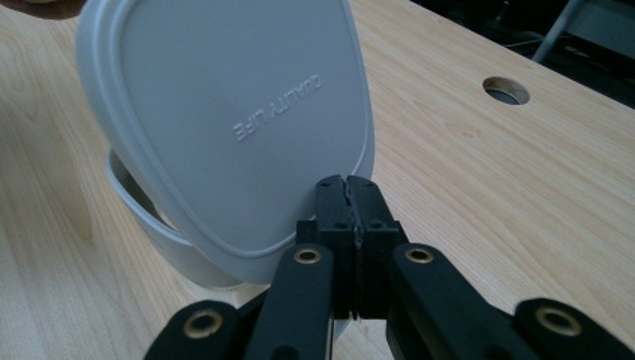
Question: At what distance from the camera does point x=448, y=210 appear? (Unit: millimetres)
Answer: About 246 millimetres.

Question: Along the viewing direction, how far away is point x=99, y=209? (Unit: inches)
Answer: Roughly 8.9 inches.

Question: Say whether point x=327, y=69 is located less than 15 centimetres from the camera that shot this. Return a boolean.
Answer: true

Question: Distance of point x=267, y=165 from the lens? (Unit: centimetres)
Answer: Depth: 9.1 centimetres.

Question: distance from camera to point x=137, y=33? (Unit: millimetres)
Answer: 64 millimetres, roughly.

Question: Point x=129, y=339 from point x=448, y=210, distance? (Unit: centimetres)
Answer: I get 22.3 centimetres.

